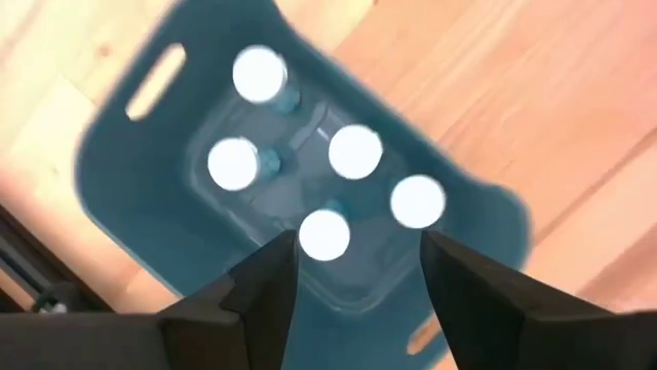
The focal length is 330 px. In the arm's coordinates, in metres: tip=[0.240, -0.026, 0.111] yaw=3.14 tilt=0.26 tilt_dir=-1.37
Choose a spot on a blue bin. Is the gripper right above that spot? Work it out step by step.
Blue bin: pixel (134, 176)
Where the gripper would land: (355, 198)
Offset right in the picture ≈ -0.130 m
Offset up in the picture ≈ 0.019 m
Picture right, in the arm's axes = (cos(yaw), sin(yaw)) = (cos(3.14), sin(3.14)) = (-1.000, 0.002)
Picture up, in the arm's axes = (-sin(yaw), cos(yaw)) = (-0.002, -1.000)
Move = offset right * picture right + offset up * picture up = -0.130 * (-1.000, 0.002) + 0.019 * (-0.002, -1.000) = (0.130, -0.019) m
Target = tip + move = (0.240, -0.026) + (0.130, -0.019) = (0.370, -0.045) m
Distance to move = sqrt(0.130^2 + (-0.019)^2) = 0.131 m
Lined up (within 0.02 m)? 0.131 >= 0.02, so no
